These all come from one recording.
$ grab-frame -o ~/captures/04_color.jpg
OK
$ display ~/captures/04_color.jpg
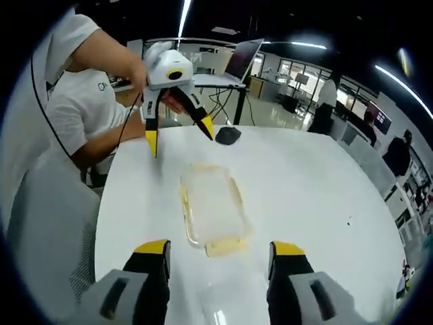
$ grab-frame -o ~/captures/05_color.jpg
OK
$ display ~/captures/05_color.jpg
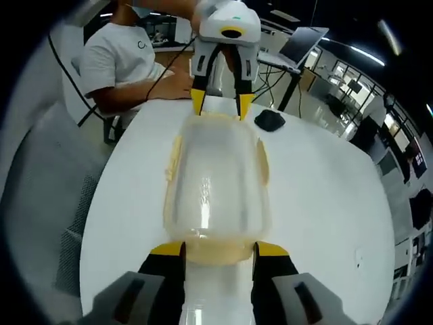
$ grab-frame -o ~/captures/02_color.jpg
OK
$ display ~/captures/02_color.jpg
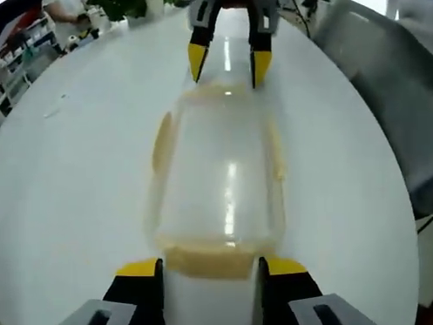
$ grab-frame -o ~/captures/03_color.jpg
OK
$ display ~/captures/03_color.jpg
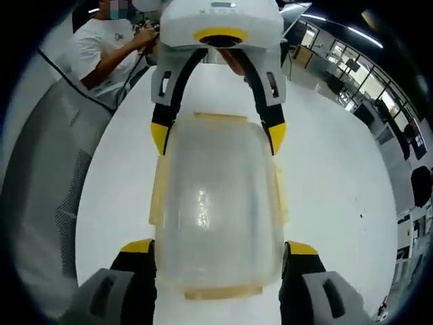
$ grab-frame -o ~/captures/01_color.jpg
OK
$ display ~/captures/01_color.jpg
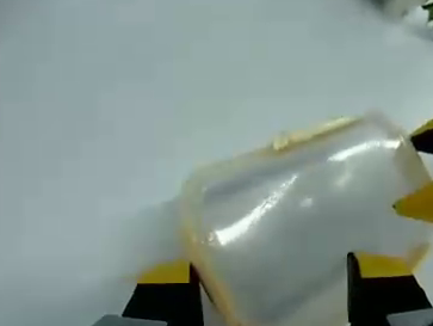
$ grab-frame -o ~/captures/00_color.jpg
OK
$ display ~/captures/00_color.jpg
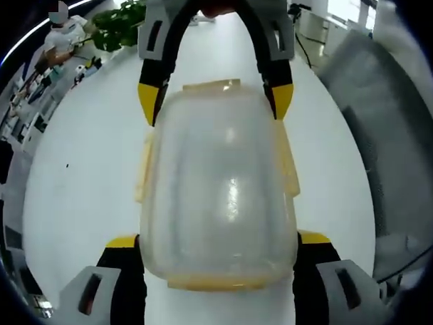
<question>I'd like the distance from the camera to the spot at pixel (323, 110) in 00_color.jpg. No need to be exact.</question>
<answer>Approx. 0.21 m.</answer>
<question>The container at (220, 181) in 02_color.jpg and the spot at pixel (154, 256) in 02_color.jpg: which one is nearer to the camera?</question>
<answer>The spot at pixel (154, 256) in 02_color.jpg.</answer>
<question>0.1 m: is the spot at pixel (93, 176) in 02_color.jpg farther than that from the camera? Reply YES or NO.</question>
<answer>YES.</answer>
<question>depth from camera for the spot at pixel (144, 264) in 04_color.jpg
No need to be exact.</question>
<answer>Approx. 0.07 m.</answer>
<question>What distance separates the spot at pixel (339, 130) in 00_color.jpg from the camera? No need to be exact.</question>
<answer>Approx. 0.19 m.</answer>
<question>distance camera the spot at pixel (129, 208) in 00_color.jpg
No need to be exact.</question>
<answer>Approx. 0.17 m.</answer>
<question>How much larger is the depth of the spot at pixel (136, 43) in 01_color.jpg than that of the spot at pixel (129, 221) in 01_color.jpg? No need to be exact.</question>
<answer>Approx. 0.06 m.</answer>
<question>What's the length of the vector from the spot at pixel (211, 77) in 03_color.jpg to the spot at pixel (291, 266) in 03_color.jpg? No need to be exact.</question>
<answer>Approx. 0.42 m.</answer>
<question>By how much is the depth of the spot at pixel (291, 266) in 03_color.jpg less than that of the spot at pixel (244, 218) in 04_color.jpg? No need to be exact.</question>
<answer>0.19 m.</answer>
